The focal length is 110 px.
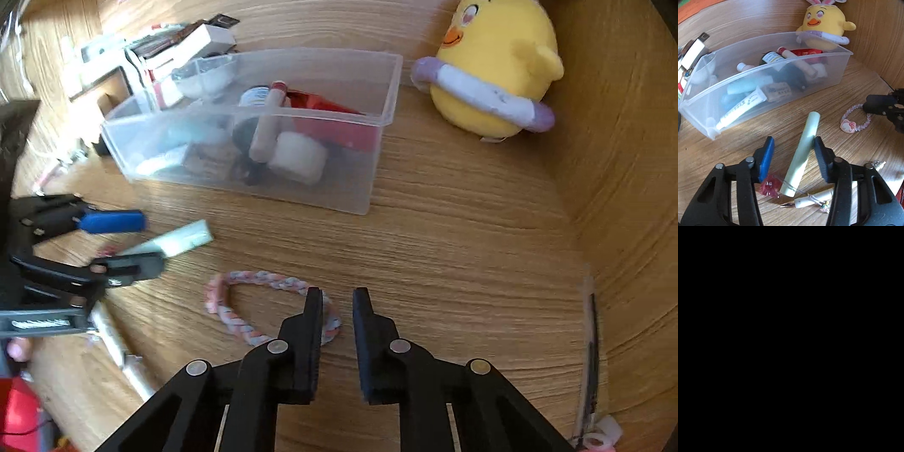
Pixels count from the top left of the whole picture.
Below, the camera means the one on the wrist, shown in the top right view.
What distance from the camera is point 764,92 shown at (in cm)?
12.4

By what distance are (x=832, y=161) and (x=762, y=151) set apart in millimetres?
59

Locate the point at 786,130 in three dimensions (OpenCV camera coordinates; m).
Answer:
(-0.006, 0.023, 0.139)

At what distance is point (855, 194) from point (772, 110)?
16.5 centimetres

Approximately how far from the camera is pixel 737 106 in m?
0.117

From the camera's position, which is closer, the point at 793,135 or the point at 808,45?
the point at 793,135

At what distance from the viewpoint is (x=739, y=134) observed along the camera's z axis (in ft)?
0.440

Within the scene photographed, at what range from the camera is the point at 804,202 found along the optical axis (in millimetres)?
77

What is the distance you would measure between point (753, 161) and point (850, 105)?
0.169 meters

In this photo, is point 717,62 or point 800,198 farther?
point 717,62

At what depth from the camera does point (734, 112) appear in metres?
0.122

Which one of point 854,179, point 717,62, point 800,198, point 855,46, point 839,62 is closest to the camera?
point 854,179

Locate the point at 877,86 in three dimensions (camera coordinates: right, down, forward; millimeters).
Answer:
(229, -72, 208)

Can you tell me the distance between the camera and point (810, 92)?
0.175 m

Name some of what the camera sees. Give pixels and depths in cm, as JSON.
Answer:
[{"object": "tube", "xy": [803, 153], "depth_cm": 10.4}]

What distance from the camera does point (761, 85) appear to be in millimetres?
113

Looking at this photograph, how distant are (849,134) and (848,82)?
13.0 cm

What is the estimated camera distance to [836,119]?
0.150 meters
